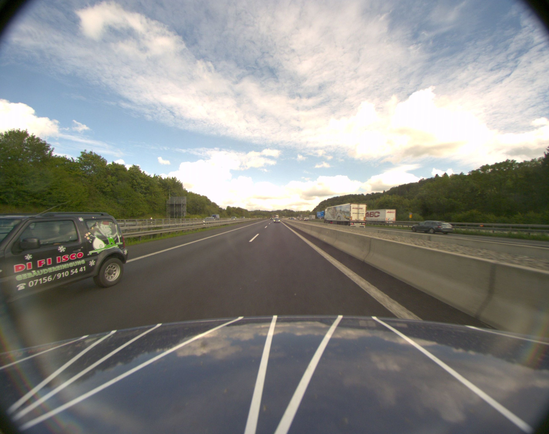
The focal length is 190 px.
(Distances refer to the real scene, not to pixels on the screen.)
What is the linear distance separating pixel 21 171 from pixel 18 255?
34578 mm

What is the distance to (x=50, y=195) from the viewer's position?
30141 millimetres

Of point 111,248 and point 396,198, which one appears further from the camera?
point 396,198

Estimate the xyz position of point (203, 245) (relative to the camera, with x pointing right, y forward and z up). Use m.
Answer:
(-4.57, 12.16, -1.65)

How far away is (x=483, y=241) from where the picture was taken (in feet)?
48.7

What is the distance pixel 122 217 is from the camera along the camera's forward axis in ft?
126

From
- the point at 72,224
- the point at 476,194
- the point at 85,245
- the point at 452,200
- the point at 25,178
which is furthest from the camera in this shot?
the point at 476,194

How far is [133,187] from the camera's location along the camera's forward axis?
47506 mm

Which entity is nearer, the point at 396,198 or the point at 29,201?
the point at 29,201

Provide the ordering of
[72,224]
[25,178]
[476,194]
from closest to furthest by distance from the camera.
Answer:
[72,224] < [25,178] < [476,194]

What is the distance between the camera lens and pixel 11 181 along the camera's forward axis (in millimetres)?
22994

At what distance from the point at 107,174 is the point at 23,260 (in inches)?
1981

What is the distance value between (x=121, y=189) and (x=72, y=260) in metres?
45.5

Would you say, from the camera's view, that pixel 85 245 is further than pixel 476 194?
No

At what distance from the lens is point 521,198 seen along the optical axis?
171ft

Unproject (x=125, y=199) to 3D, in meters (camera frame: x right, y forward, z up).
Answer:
(-30.51, 39.24, 4.05)

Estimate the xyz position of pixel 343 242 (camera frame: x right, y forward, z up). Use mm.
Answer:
(3014, 8578, -1041)

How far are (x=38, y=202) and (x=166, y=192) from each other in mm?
33495

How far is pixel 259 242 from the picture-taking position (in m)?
13.2

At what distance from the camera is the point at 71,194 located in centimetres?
3025

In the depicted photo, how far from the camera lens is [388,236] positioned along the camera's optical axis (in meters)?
9.51

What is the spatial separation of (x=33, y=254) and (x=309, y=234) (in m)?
14.9

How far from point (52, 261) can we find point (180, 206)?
58.4 m
